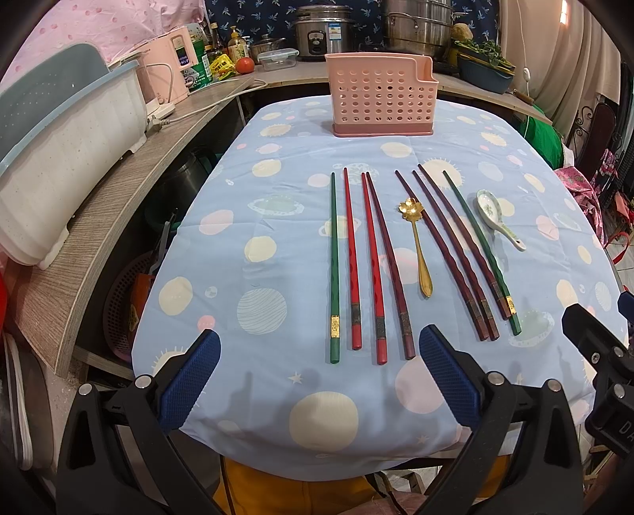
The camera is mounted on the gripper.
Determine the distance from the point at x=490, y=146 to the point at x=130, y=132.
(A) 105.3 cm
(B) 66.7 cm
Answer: B
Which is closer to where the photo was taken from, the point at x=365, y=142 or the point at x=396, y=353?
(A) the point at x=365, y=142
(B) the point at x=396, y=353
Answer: B
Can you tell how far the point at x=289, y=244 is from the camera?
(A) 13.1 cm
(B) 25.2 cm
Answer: B
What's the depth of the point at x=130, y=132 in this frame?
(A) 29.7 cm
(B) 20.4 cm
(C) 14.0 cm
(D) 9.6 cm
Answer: A
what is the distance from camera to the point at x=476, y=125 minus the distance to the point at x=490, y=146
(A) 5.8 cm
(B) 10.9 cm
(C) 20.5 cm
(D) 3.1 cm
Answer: A
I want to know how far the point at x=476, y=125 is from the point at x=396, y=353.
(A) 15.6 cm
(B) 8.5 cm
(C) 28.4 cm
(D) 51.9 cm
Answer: D
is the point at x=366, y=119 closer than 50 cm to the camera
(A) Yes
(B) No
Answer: A
